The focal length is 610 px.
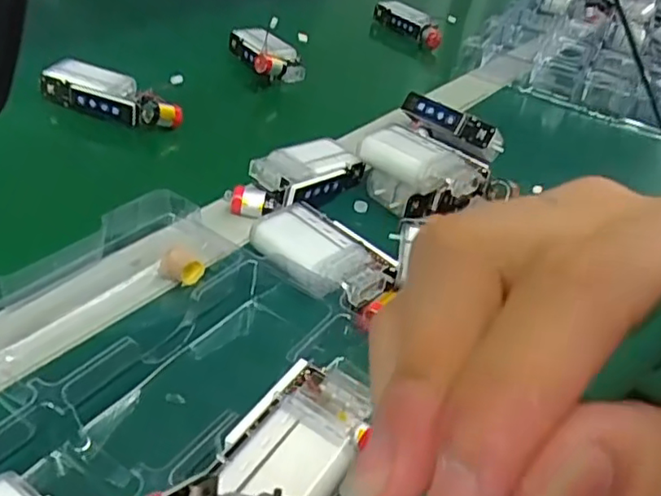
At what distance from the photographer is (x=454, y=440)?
97mm

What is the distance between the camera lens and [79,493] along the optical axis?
0.215m

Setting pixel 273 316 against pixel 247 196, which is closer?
pixel 273 316

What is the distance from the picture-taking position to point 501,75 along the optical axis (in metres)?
0.616

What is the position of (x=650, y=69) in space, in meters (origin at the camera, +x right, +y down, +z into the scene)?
(0.353, -0.197, 0.683)

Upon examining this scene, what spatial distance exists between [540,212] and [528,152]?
1.730 feet

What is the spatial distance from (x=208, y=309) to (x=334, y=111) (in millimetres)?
582

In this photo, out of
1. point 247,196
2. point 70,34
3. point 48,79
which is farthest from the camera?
point 70,34

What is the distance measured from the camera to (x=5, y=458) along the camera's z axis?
226mm

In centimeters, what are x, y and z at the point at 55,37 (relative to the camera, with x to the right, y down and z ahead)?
(-33.3, -25.5, 74.4)

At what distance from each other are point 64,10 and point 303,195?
541mm

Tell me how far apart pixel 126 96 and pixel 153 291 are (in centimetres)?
21.3

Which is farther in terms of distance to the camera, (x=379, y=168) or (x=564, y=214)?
(x=379, y=168)

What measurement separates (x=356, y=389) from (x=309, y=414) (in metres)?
0.023

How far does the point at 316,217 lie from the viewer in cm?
35.1

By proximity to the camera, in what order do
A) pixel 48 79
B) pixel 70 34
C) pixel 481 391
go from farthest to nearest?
pixel 70 34 → pixel 48 79 → pixel 481 391

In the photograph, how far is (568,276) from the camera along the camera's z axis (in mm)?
100

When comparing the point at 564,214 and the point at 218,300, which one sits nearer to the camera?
the point at 564,214

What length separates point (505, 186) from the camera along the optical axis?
16.29 inches

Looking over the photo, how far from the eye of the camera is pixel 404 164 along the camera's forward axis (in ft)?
1.260

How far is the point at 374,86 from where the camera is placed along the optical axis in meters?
0.789

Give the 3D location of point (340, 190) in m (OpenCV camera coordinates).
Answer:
(0.007, -0.038, 0.409)

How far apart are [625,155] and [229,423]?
1.735 ft
